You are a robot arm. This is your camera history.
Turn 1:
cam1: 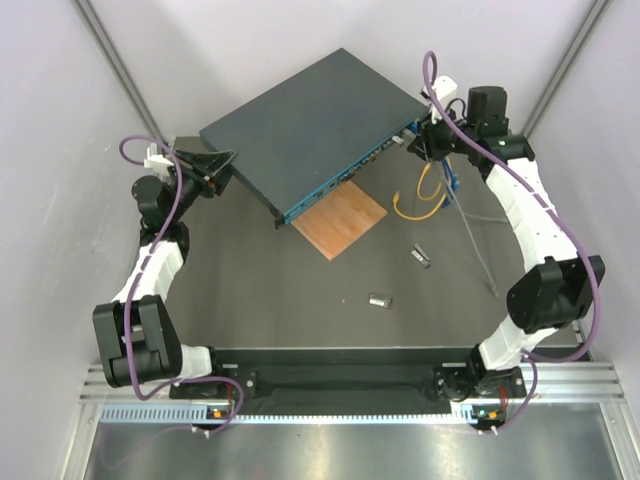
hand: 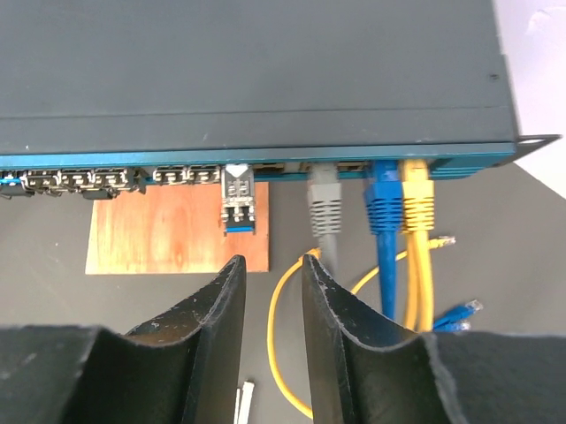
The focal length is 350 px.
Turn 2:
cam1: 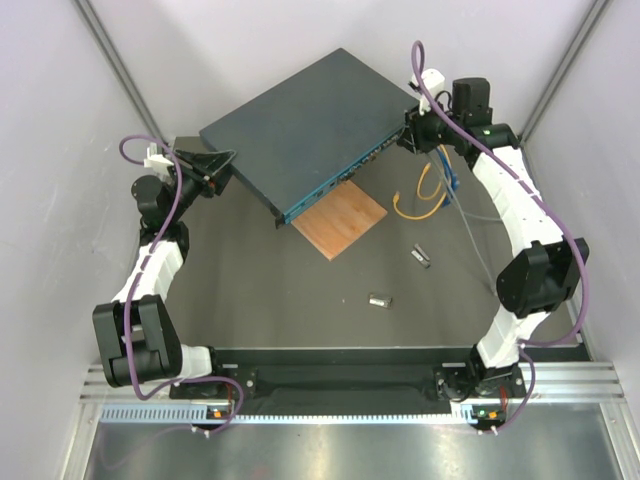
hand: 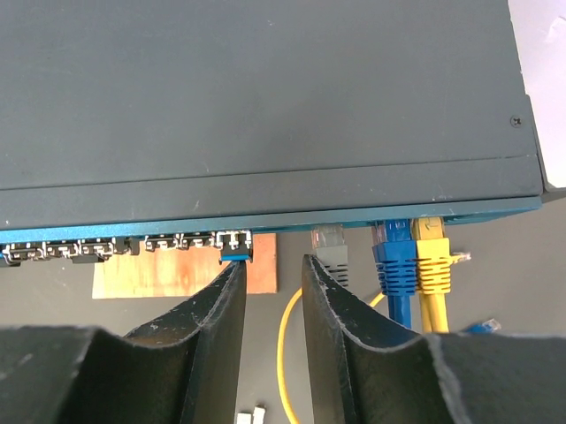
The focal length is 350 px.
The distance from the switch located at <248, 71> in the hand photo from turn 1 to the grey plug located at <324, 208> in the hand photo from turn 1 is 7 centimetres.
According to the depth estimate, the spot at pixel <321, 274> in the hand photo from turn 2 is 11 centimetres from the camera.
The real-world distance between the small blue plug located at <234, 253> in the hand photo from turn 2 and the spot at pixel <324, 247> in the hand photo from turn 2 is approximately 4 centimetres.
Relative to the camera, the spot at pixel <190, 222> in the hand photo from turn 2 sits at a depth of 13 centimetres.
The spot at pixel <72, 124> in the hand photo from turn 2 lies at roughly 14 centimetres from the camera.
